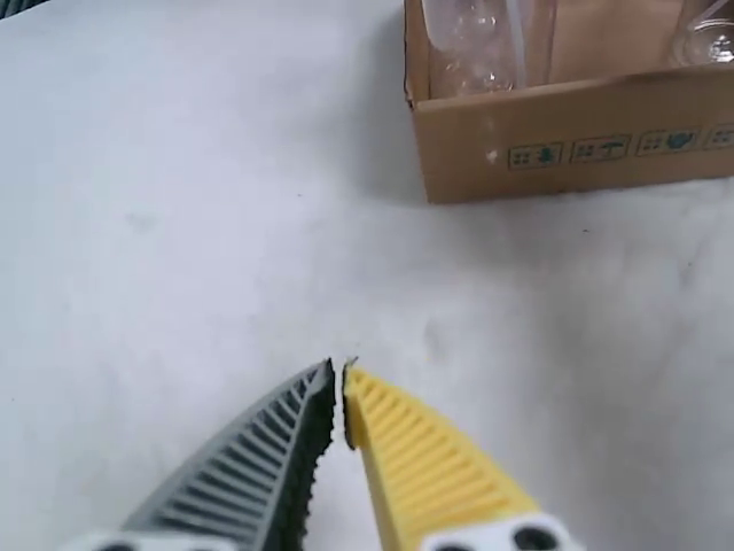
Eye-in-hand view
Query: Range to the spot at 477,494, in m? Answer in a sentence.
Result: From the viewpoint of this photo, the spot at 477,494 is 0.088 metres away.
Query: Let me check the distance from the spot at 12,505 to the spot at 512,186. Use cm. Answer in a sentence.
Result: From the spot at 12,505 to the spot at 512,186 it is 25.2 centimetres.
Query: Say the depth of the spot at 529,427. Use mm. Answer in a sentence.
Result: Along the camera's viewing axis, the spot at 529,427 is 179 millimetres out.
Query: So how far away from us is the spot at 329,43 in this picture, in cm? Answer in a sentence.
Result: The spot at 329,43 has a depth from the camera of 31.9 centimetres.
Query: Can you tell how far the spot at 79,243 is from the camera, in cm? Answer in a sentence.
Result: Seen from the camera, the spot at 79,243 lies at a depth of 28.3 centimetres.
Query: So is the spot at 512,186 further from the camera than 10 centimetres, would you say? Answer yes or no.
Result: yes
